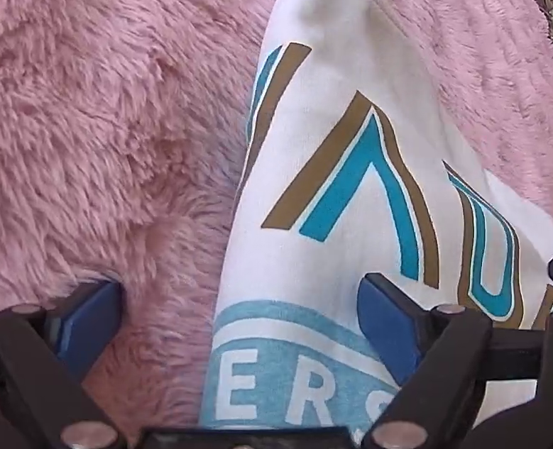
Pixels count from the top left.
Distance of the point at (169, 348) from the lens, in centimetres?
Roughly 14 cm.
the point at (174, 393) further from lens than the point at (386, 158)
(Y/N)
N.
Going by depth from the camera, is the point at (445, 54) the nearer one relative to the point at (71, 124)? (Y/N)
N.
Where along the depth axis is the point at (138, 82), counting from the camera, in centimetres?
The depth is 16 cm.
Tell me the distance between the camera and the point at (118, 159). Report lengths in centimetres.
The point at (118, 159) sits about 15 cm away.
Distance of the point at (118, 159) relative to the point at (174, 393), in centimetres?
I get 7 cm.
